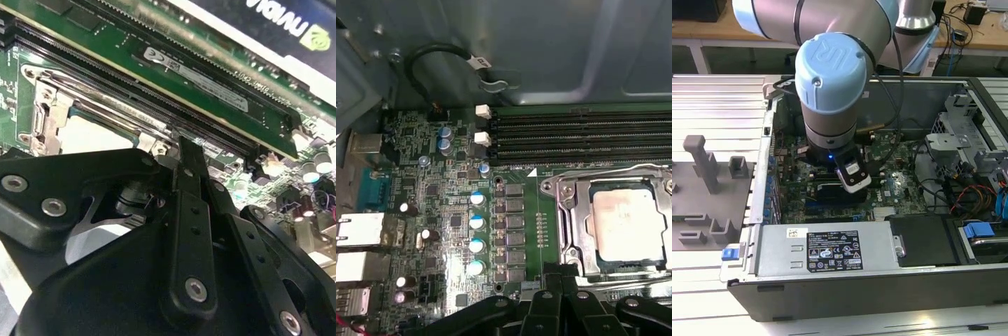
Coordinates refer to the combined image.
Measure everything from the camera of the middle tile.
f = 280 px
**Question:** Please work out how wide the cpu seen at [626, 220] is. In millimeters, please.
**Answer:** 46 millimeters or so.

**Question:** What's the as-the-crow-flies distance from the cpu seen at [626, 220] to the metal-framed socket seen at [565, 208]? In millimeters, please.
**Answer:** Approximately 39 millimeters.

